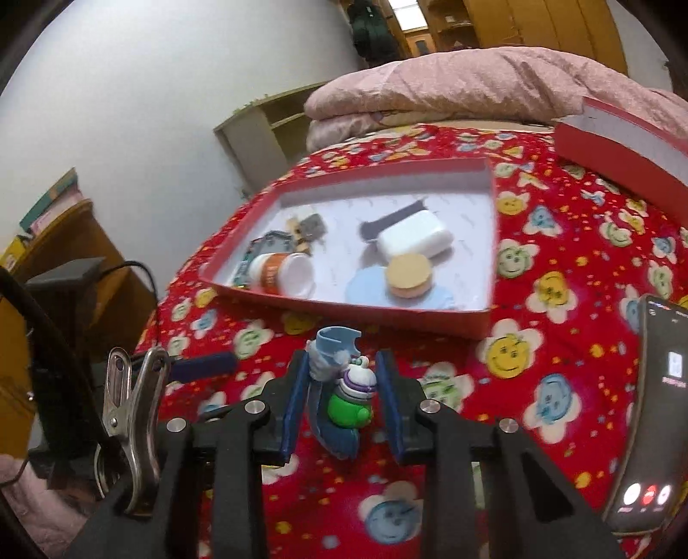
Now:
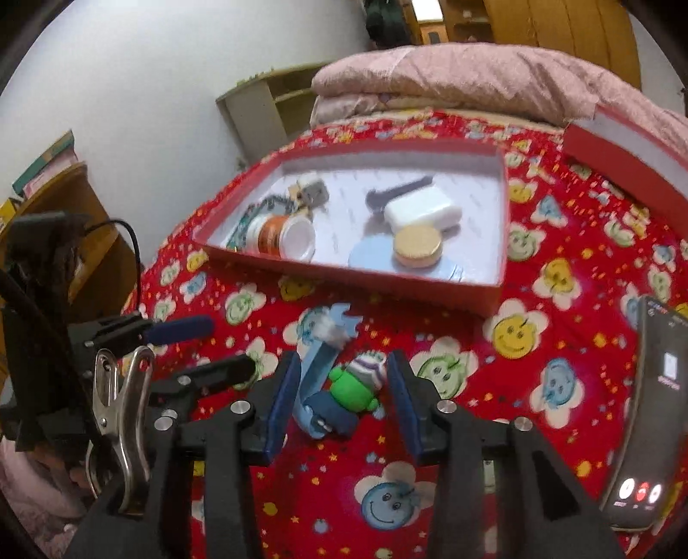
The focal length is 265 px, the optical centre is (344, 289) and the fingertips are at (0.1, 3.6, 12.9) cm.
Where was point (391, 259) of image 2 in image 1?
[385, 291]
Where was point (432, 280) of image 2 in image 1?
[423, 309]
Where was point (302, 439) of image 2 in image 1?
[311, 465]
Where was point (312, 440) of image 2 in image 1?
[320, 465]
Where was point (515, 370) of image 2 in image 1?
[509, 389]
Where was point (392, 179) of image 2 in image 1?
[385, 205]
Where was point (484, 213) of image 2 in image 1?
[476, 231]
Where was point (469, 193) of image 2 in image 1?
[461, 212]
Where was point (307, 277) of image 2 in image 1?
[308, 312]
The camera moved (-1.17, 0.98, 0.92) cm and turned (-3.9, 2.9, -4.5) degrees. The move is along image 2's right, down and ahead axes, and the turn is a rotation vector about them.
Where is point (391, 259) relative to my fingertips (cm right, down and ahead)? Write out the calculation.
Same point in image 1: (385, 291)
Lens distortion: small
Without the rotation = (385, 291) rotated by (3.9, -2.9, 4.5) degrees = (372, 276)
Disparity in x = 372 - 391 = -19 px
Pixels from centre = 372 - 344 = 28 px
Depth = (focal length * move right - pixels from centre * move ahead) / disparity = (265 * (-1.17) - 28 * 0.92) / (-19) = (-310.05 - 25.76) / (-19) = -335.81 / (-19) = 17.7 cm
Right of the camera = (x - centre x) * depth / focal length = (391 - 344) * 17.7 / 265 = 3.1 cm
Down from the camera = (y - centre y) * depth / focal length = (259 - 289) * 17.7 / 265 = -2.0 cm
From the fingertips = (right, down, depth) - fingertips = (3.1, -2.0, 17.7) - (0.1, 3.6, 12.9) = (3.0, -5.6, 4.8) cm
Is that point where the fingertips would close? no
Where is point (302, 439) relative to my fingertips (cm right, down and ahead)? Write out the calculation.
Same point in image 1: (311, 465)
Lens distortion: too large to triangulate
Estimated depth ≈ 12.9 cm
Right of the camera ≈ -2.3 cm
Down from the camera ≈ 8.4 cm
From the fingertips = (right, down, depth) - fingertips = (-2.3, 8.4, 12.9) - (0.1, 3.6, 12.9) = (-2.4, 4.8, 0.0) cm
Is that point where the fingertips would close? no
